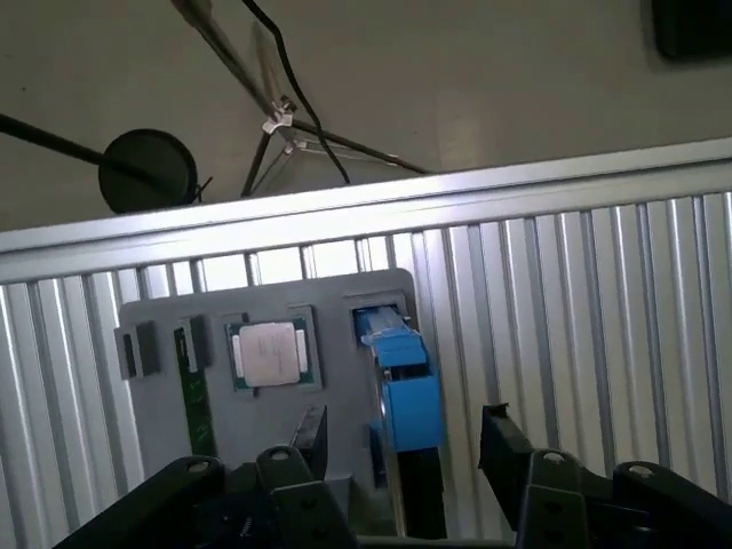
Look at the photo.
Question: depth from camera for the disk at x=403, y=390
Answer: approx. 6.4 inches

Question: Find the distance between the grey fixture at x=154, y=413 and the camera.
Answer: approx. 12.4 inches

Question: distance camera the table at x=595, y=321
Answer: approx. 12.9 inches

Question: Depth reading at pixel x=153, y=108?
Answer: approx. 44.0 inches

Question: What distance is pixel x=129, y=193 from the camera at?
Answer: approx. 42.5 inches

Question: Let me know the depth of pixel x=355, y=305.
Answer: approx. 11.9 inches

